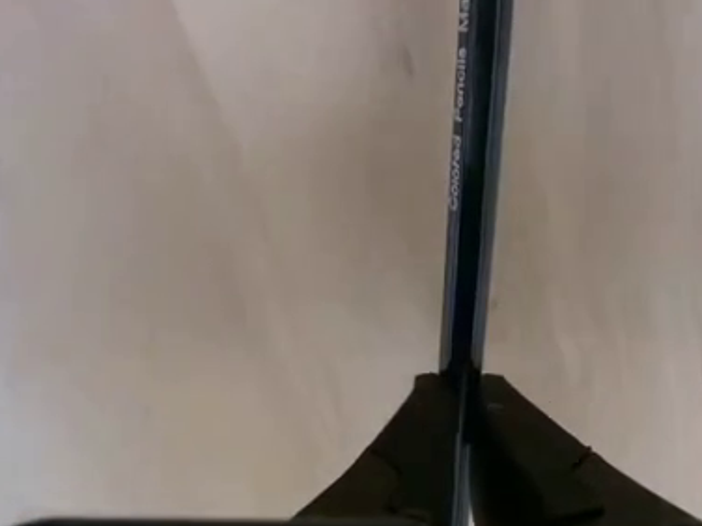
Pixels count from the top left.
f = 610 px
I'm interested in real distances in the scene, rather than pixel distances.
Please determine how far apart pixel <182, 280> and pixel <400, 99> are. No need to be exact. Approx. 5 centimeters
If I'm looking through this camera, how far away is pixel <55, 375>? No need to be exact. Approx. 13 centimeters
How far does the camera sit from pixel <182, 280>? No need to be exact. Approx. 11 centimeters
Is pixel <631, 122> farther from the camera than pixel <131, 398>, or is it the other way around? Pixel <131, 398>
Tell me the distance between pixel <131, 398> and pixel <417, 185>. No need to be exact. Approx. 7 centimeters
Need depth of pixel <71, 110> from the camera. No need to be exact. Approx. 11 centimeters
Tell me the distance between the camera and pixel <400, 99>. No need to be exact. Approx. 10 centimeters
